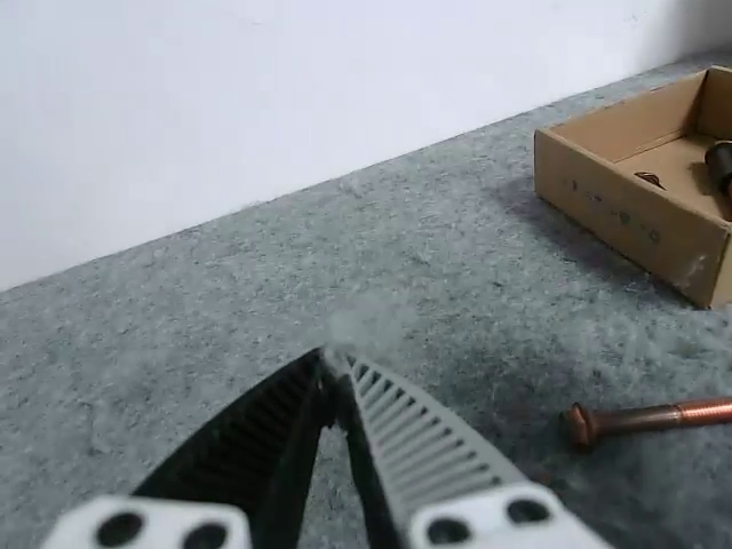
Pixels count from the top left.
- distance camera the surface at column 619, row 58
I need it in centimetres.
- The camera is 49.2 centimetres from the surface at column 619, row 58.
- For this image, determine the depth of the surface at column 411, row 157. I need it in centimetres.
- About 46.0 centimetres.
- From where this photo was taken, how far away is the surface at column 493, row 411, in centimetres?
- Looks like 23.5 centimetres.
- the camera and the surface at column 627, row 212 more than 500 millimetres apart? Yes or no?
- No.
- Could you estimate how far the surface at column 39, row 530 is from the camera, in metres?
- Its depth is about 0.237 metres.
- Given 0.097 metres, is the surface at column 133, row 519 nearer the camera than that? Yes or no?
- Yes.
